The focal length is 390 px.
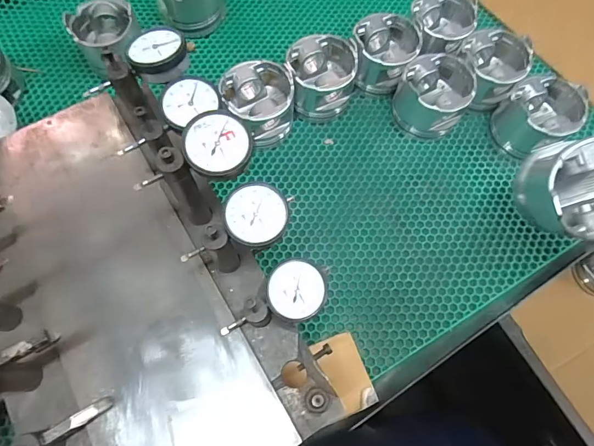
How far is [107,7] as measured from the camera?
0.60 metres

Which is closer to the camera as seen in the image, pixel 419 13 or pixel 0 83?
pixel 0 83

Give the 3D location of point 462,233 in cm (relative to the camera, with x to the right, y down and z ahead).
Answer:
(23.6, 1.4, 56.1)

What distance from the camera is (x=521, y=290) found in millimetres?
526

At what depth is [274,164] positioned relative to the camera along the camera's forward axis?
1.931 feet

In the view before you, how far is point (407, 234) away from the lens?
0.55 metres

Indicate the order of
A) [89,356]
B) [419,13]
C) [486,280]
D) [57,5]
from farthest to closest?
[57,5] > [419,13] > [486,280] > [89,356]

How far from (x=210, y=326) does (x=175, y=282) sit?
5.5 cm

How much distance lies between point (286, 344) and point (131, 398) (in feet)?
0.47

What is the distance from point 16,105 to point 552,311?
1.13m

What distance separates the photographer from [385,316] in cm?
50.8

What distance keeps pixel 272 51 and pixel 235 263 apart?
0.45 meters

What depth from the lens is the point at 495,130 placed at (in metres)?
0.61

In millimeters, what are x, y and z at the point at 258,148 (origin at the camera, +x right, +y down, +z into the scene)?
(-59, -114, 598)

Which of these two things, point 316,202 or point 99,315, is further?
point 316,202

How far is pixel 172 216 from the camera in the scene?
1.339 feet

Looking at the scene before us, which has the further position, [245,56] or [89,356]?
[245,56]

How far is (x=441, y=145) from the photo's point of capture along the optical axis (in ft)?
2.03

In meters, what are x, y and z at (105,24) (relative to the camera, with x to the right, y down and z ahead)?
(-0.304, -0.314, 0.623)

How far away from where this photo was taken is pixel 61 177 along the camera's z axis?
16.76 inches

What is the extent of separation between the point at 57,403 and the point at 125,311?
95 millimetres

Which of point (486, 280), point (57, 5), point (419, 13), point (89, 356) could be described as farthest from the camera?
point (57, 5)

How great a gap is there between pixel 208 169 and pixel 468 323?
39.2 centimetres
